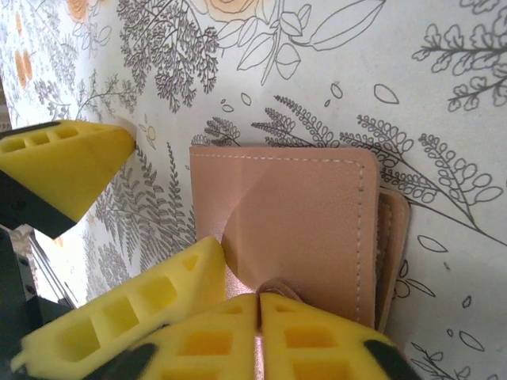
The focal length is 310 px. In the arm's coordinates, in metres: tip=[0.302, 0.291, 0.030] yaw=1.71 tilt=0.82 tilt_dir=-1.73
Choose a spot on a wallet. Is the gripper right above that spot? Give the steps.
Wallet: at (303, 217)
Spot straight below the gripper: (298, 284)
Offset right in the image ≈ 0.009 m
Offset up in the image ≈ 0.029 m
Image right, in the arm's axes = (cos(yaw), sin(yaw)) = (cos(1.71), sin(1.71)) = (-0.139, 0.990)
Image up, in the arm's axes = (-sin(yaw), cos(yaw)) = (-0.990, -0.139)
Move = offset right * image right + offset up * image up = 0.009 * (-0.139, 0.990) + 0.029 * (-0.990, -0.139) = (-0.030, 0.005) m
Target = tip + move = (0.302, 0.291) + (-0.030, 0.005) = (0.272, 0.296) m
Distance to move = sqrt((-0.030)^2 + 0.005^2) = 0.030 m
Lined up (within 0.02 m)? 0.030 >= 0.02, so no
